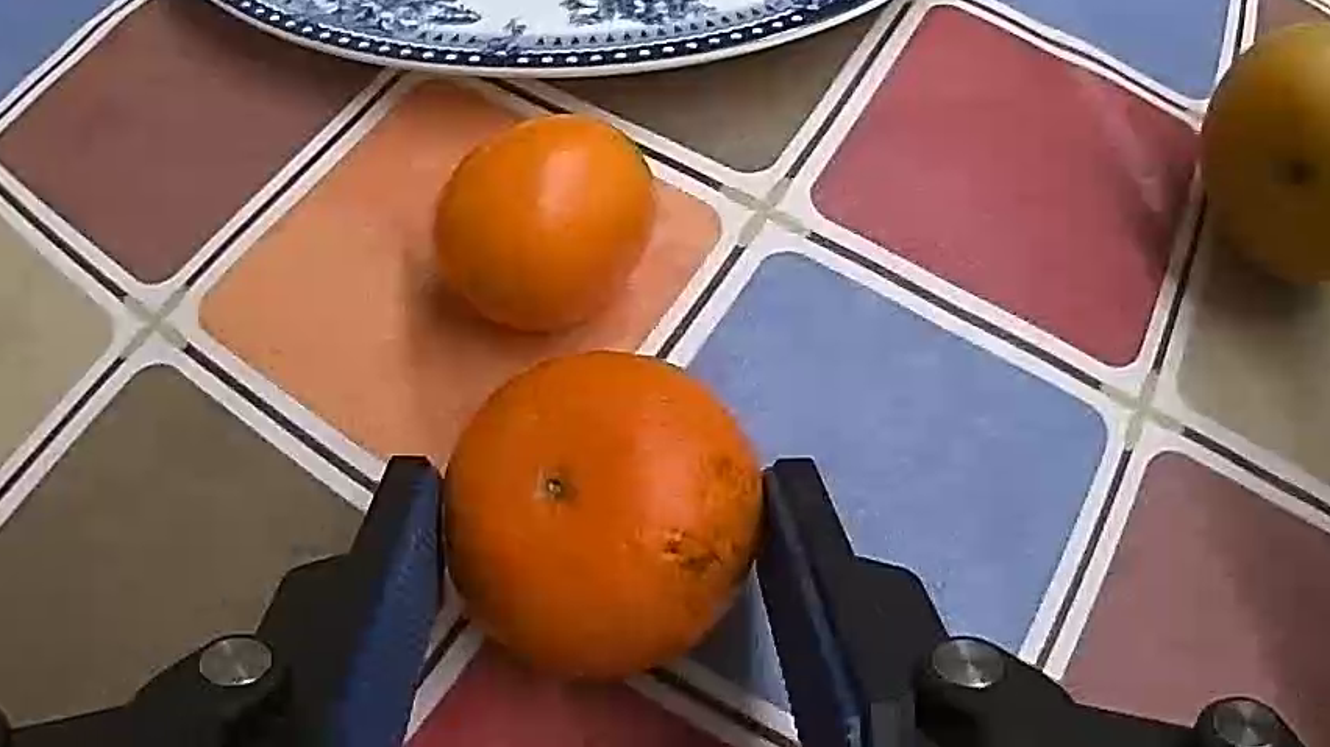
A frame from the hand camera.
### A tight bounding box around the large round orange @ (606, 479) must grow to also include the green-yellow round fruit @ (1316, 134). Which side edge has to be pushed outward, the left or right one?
right

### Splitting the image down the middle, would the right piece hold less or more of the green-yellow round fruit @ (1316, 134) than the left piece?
more

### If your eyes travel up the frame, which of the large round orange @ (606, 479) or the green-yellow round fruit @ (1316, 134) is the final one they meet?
the green-yellow round fruit

